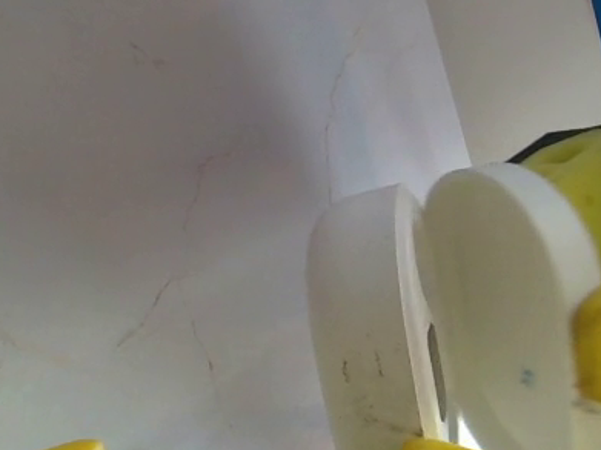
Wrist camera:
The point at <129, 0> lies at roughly 0.220 m from the camera.
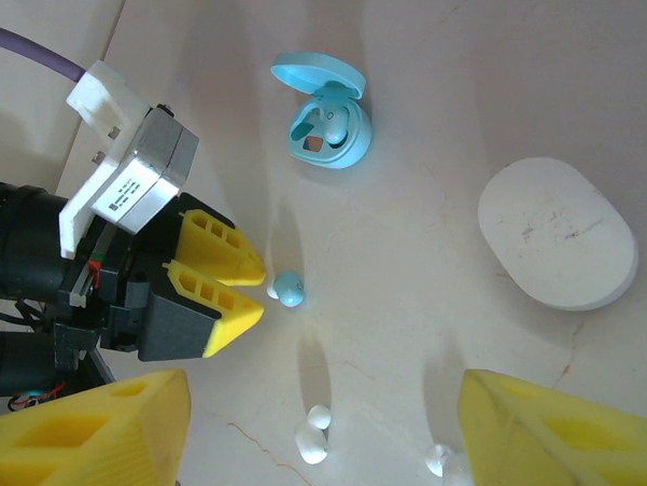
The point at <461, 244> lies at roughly 0.196 m from the camera.
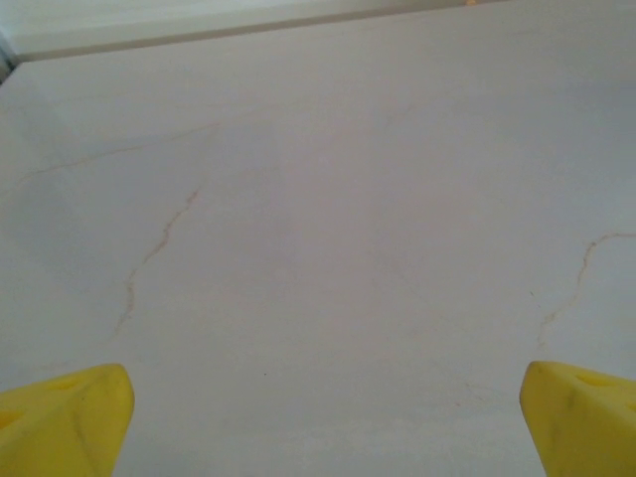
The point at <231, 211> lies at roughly 0.221 m from the camera.
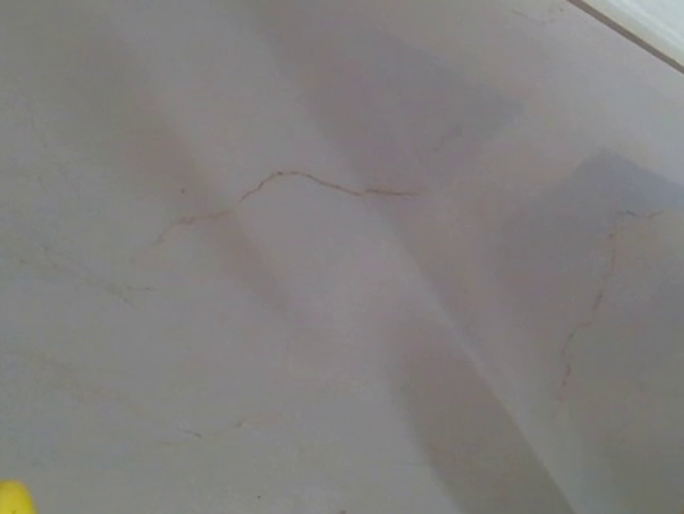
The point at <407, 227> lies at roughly 0.283 m from the camera.
